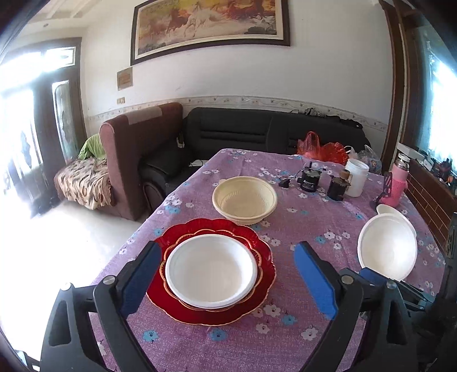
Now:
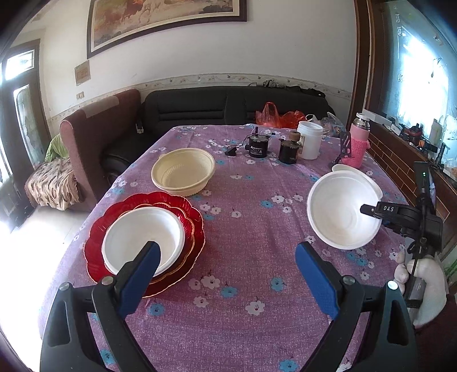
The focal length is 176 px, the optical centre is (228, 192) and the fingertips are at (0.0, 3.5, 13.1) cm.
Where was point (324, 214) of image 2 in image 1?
[369, 253]
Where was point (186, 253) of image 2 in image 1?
[254, 283]
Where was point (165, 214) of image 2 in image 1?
[234, 244]
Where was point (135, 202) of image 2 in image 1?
[197, 226]
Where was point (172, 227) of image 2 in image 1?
[241, 258]
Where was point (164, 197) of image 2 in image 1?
[229, 225]
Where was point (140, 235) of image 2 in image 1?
[204, 261]
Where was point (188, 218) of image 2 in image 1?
[254, 249]
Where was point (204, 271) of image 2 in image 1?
[266, 300]
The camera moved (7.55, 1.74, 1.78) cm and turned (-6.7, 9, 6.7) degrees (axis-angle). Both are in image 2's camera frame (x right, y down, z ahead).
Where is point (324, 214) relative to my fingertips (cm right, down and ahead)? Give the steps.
Match in image 1: (369, 253)
Lens distortion: too large to triangulate
Depth ≈ 30.0 cm
Right of the camera ≈ 18.6 cm
Down from the camera ≈ 4.2 cm
From the fingertips = (right, down, depth) - fingertips = (18.6, 4.2, 30.0) - (0.0, 3.5, 13.1) = (18.6, 0.7, 16.9) cm
If I closed now, would that point be between the fingertips? no
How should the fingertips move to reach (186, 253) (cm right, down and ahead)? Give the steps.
Match in image 1: (254, 283)
Lens distortion: too large to triangulate
Depth ≈ 23.9 cm
Right of the camera ≈ -6.1 cm
Down from the camera ≈ 8.7 cm
From the fingertips = (right, down, depth) - fingertips = (-6.1, 8.7, 23.9) - (0.0, 3.5, 13.1) = (-6.1, 5.2, 10.8) cm
If I closed now, would that point be between the fingertips? no
